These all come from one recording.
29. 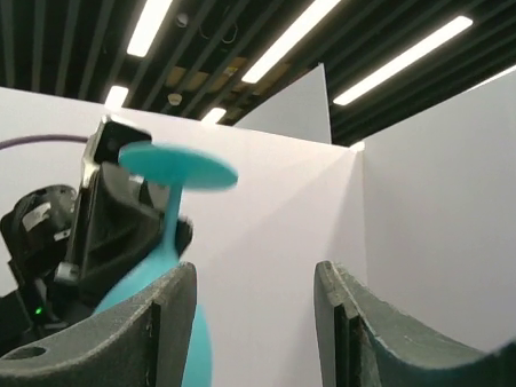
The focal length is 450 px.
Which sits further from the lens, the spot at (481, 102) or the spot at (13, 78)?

spot at (13, 78)

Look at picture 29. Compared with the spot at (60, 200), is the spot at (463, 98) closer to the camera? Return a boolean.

false

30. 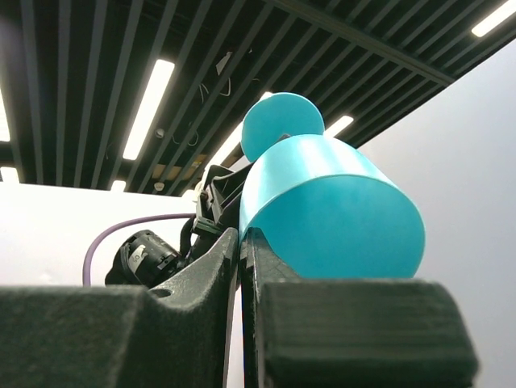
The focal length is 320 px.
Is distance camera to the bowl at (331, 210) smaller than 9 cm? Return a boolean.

false

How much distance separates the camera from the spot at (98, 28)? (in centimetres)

164

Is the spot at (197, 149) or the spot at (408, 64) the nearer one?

spot at (408, 64)

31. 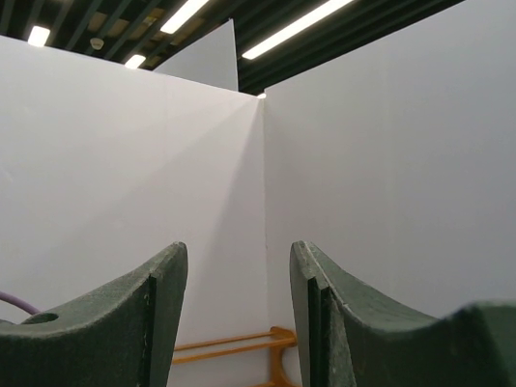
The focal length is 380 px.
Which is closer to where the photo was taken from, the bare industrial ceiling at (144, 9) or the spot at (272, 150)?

spot at (272, 150)

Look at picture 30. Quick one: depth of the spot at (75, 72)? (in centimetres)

195

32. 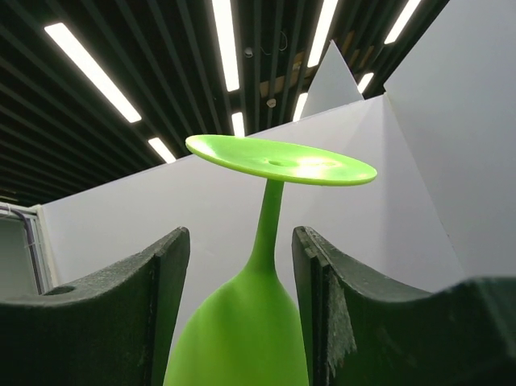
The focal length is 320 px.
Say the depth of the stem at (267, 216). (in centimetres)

14

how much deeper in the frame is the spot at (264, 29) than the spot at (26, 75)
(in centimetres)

39

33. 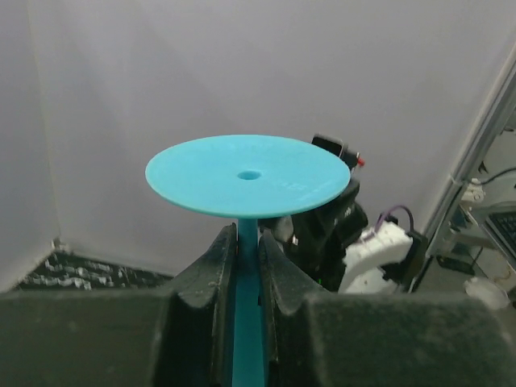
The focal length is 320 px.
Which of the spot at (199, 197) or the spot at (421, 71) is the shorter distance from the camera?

spot at (199, 197)

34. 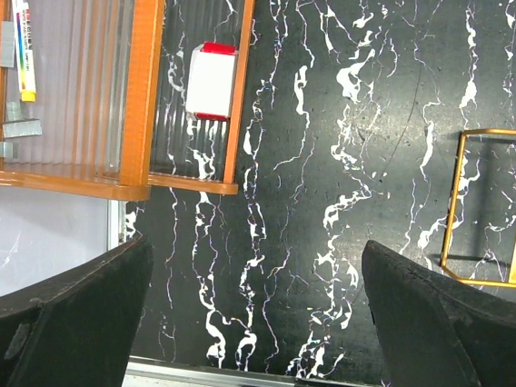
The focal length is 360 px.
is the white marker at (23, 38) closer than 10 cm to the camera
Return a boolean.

false

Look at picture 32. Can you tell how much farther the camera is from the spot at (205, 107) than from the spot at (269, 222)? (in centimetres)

285

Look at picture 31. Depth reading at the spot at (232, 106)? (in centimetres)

105

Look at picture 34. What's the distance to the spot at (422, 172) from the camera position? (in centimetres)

39

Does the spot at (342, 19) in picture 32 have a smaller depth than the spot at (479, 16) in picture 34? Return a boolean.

false

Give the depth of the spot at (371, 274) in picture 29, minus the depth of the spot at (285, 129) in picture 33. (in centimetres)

29

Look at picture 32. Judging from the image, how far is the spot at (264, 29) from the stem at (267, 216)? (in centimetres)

246

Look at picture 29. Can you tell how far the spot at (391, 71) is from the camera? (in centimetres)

283

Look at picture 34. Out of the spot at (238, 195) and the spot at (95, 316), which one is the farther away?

spot at (238, 195)

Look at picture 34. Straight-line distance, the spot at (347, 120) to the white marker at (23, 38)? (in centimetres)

30

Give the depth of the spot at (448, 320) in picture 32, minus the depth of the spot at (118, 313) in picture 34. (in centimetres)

-7

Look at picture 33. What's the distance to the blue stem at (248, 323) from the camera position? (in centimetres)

12

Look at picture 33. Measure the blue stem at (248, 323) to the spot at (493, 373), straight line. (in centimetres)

10

